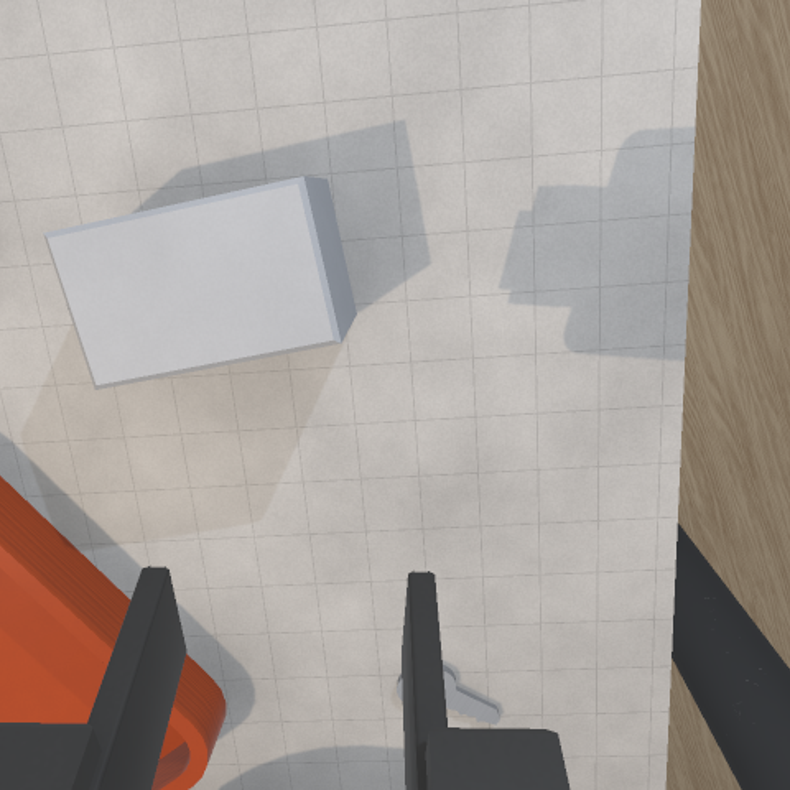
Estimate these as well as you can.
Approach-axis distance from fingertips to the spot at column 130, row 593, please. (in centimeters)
9.1 cm ahead.

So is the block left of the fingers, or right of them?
The block? left.

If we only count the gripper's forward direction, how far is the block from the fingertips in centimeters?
Around 8.3 cm to go.

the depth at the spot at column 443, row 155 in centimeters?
The camera is 19.2 cm from the spot at column 443, row 155.

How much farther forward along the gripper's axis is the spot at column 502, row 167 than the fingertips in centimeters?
It's 12.9 cm.

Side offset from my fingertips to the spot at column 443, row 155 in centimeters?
Just about 3.1 cm to the right.

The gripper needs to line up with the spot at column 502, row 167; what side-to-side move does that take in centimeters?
It comes to 4.8 cm to the right.

